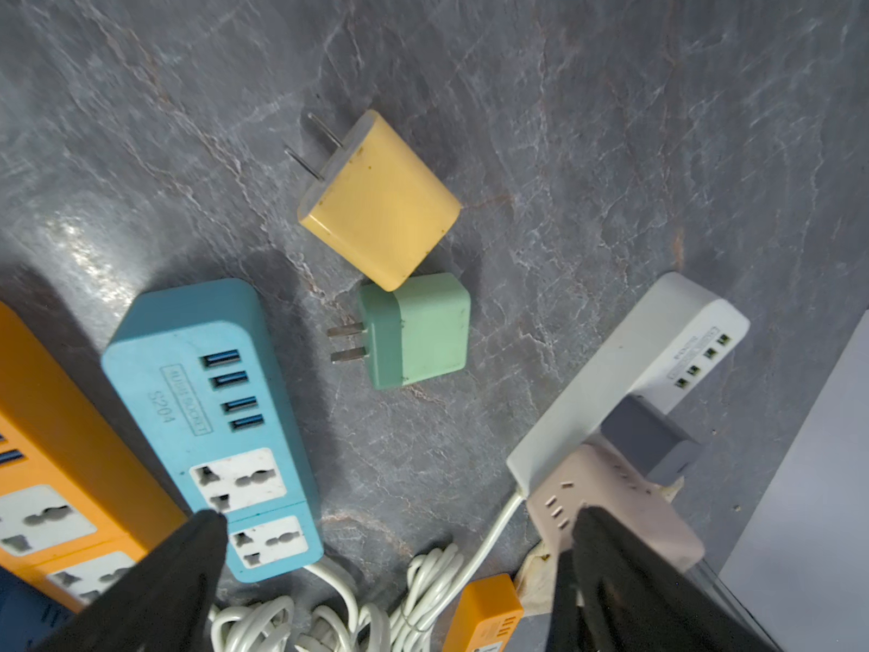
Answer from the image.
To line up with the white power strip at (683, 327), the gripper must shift right.
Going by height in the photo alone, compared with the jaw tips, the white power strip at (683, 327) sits higher.
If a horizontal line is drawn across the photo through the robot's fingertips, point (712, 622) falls below it.
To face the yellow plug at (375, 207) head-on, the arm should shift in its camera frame up.
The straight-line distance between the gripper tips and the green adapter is 7.5 centimetres.
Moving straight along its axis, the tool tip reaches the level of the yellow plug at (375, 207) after 6.4 centimetres.
